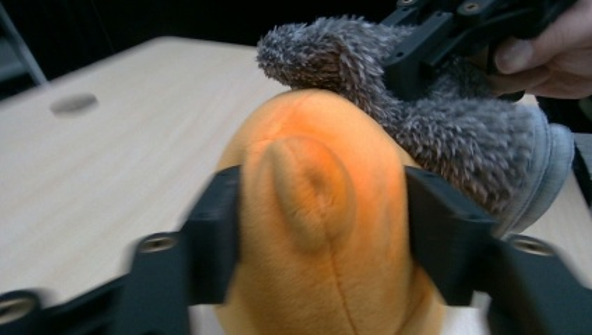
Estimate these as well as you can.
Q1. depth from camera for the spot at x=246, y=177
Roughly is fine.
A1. 9 centimeters

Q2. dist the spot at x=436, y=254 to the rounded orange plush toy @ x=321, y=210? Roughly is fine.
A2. 3 centimeters

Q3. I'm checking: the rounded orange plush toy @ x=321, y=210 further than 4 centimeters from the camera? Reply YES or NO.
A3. YES

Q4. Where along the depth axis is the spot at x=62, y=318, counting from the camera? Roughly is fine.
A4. 6 centimeters

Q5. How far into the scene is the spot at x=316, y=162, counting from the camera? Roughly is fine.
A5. 8 centimeters

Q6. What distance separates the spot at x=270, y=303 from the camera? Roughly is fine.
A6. 8 centimeters

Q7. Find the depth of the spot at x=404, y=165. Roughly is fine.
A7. 9 centimeters

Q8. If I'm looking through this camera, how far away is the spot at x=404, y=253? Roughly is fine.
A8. 9 centimeters

